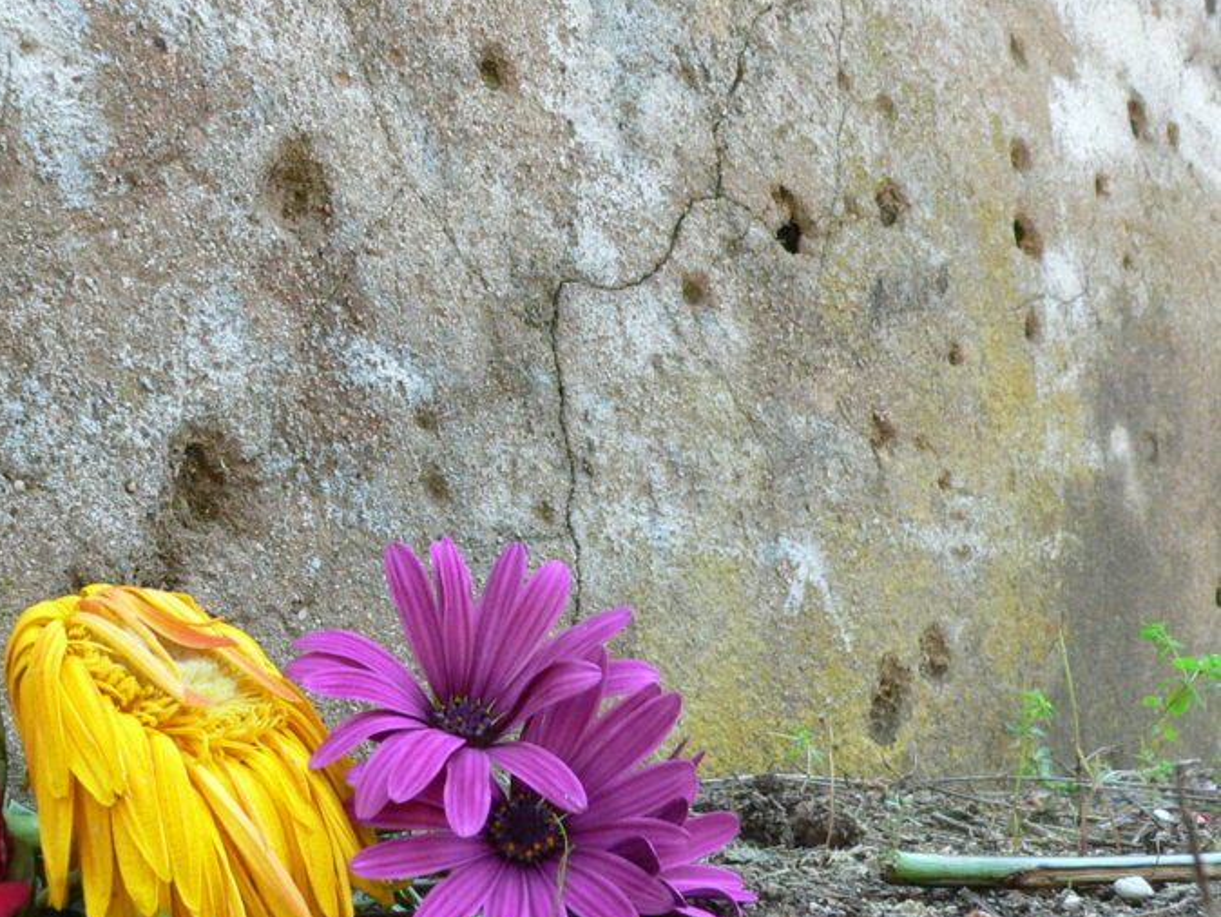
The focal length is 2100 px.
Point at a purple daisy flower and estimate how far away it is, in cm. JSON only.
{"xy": [567, 843], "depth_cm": 38.4}
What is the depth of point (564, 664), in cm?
39.2
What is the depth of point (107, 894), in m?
0.356
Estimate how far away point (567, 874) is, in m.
0.384
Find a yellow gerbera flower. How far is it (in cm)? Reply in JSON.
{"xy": [178, 778], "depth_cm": 36.0}
